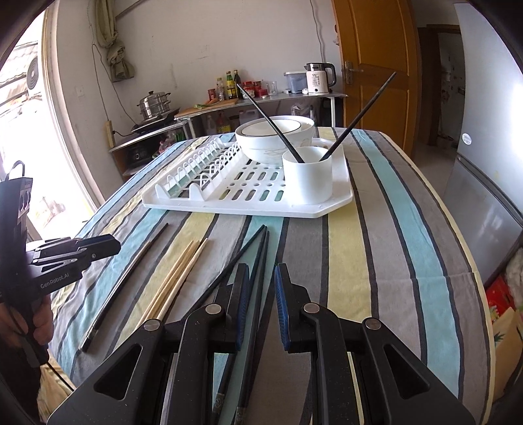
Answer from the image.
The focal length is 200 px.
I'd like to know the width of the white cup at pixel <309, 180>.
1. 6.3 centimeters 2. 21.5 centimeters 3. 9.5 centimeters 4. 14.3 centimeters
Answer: 1. 6.3 centimeters
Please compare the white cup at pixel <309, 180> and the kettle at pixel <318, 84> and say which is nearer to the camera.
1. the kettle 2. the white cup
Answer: 2. the white cup
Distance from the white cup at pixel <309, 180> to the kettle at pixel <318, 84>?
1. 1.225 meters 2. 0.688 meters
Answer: 1. 1.225 meters
